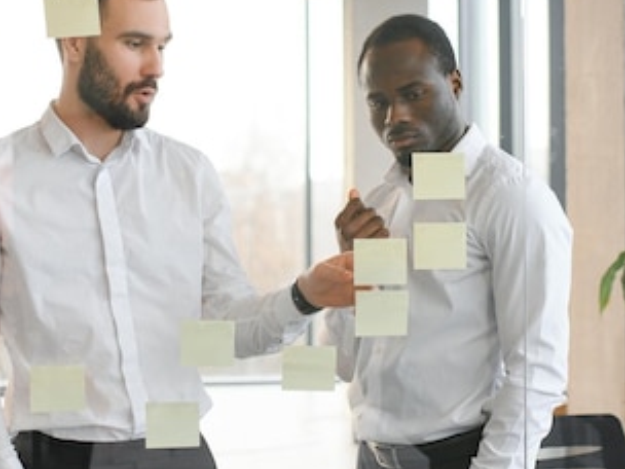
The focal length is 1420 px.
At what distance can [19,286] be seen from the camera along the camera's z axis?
245cm

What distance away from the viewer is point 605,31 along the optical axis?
2.88 m

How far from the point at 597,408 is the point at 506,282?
0.40m

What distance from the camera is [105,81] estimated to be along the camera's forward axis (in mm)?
2502

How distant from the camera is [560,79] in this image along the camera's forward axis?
2753 millimetres

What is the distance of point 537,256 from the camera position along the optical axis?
2664mm

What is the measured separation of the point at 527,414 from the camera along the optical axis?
266 centimetres

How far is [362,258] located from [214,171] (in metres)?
0.31

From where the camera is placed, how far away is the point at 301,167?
2629mm

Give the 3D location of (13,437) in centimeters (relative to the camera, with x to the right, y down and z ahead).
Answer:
(-52, 35, 245)

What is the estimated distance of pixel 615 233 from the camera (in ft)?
9.44

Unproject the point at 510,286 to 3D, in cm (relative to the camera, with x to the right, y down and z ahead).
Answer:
(36, 10, 262)

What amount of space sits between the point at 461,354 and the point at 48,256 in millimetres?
766

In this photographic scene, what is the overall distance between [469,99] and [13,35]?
824 mm

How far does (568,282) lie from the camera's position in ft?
8.89

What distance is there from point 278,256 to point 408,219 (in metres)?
0.24

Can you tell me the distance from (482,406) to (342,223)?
1.39ft

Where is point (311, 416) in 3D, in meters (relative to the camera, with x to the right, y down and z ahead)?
(0.00, 0.33, 2.59)
